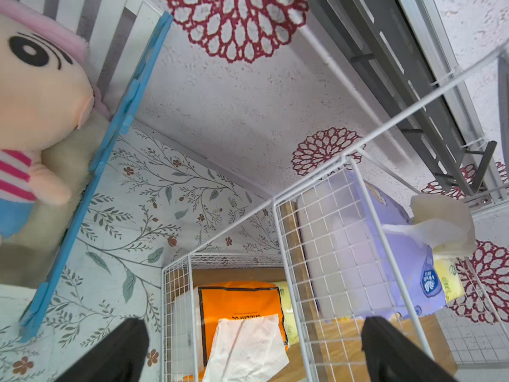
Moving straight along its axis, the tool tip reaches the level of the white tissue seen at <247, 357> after 12.0 centimetres.
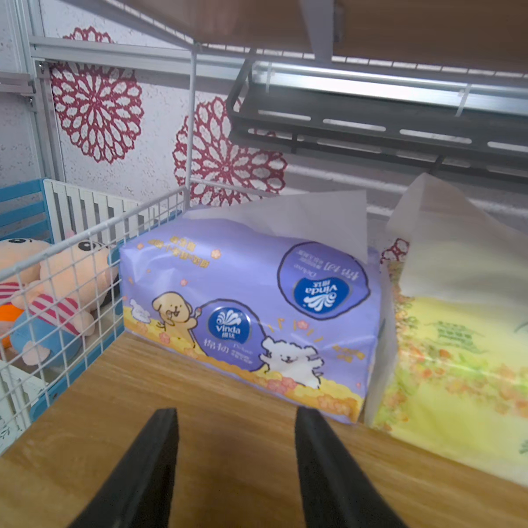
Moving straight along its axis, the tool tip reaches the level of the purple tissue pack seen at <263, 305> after 5.8 centimetres.
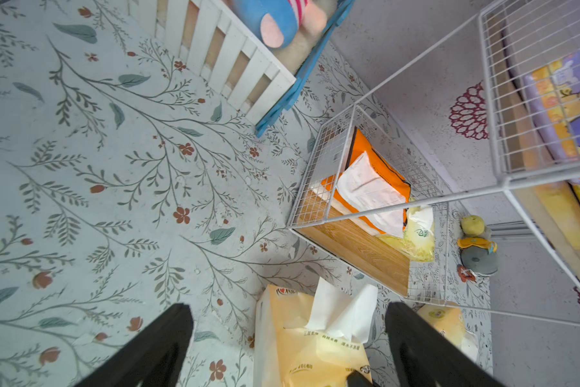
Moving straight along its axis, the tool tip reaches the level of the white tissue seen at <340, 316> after 7.9 centimetres.
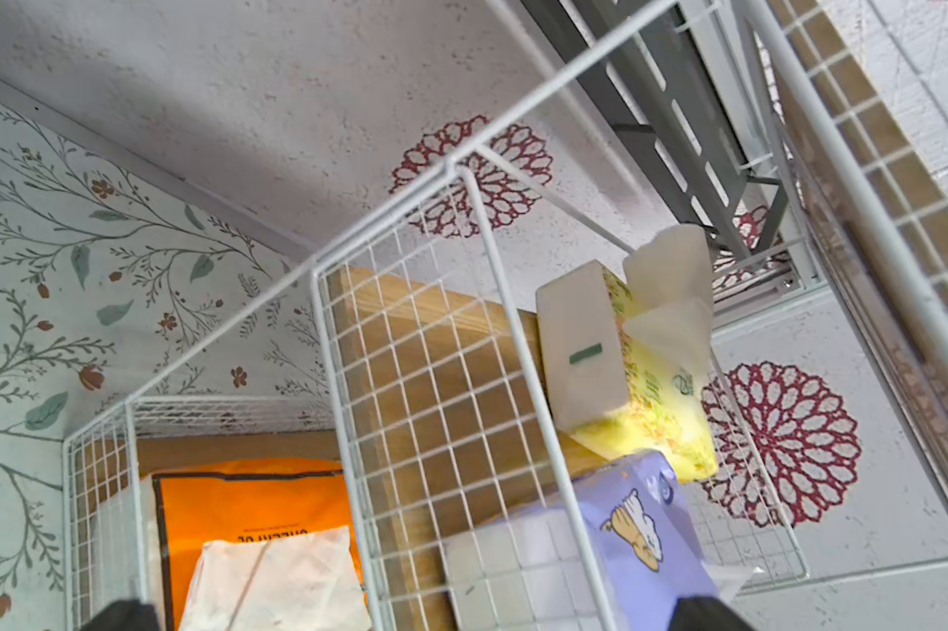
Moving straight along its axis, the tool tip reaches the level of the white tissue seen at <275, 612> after 15.1 centimetres.
